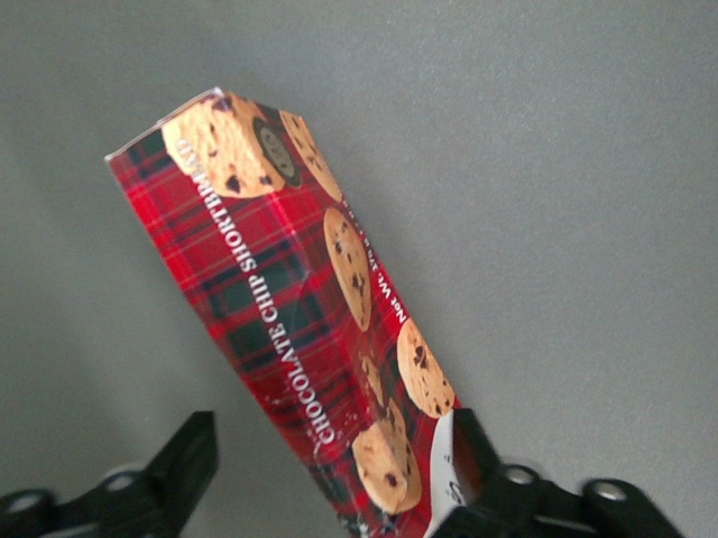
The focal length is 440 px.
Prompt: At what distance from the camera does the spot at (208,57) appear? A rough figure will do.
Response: Looking through the camera, the spot at (208,57) is about 21 centimeters away.

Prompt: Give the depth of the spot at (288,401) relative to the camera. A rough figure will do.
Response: The range from the camera to the spot at (288,401) is 14 centimeters.

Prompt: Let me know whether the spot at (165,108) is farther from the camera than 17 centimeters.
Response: yes

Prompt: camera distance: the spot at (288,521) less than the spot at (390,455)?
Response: no

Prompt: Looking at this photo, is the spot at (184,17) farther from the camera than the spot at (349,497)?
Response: yes

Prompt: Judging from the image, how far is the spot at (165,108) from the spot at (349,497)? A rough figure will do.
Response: The distance from the spot at (165,108) to the spot at (349,497) is 19 centimeters.

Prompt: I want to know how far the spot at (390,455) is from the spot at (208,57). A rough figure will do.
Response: The spot at (208,57) lies at a distance from the spot at (390,455) of about 20 centimeters.

